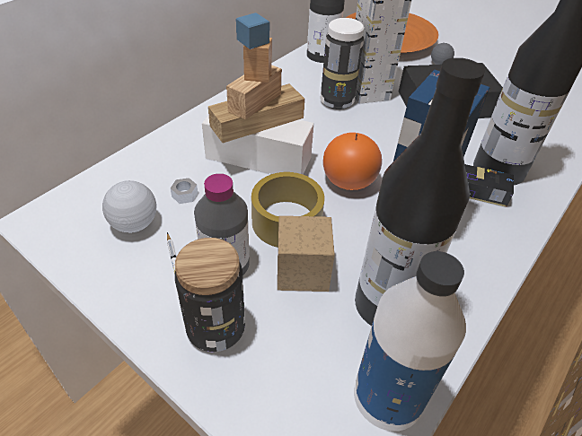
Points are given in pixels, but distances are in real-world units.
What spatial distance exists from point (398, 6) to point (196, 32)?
1.568 feet

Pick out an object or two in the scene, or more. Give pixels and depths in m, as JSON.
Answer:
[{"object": "jar", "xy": [341, 63], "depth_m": 0.771}, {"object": "bottle", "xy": [323, 13], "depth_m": 0.881}, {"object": "nut", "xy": [184, 195], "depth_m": 0.658}]

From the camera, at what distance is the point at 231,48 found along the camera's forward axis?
45.15 inches

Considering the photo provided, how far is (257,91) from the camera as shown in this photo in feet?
2.07

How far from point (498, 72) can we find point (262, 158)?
54.4cm

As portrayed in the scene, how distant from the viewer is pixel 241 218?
52.2cm

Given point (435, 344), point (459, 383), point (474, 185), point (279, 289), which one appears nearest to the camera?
point (435, 344)

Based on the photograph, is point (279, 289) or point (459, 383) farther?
point (279, 289)

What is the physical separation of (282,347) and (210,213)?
164 mm

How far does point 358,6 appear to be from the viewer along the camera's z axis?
789mm

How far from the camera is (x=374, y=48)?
78.3cm

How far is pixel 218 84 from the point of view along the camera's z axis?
3.852ft

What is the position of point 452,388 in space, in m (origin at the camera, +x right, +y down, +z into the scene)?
(0.162, 0.173, 0.503)

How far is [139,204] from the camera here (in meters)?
0.59

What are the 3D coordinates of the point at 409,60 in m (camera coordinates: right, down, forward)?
(0.235, -0.314, 0.969)

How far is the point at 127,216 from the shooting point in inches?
22.99

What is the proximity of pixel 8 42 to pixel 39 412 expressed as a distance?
1.03m

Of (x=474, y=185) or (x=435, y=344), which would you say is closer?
(x=435, y=344)
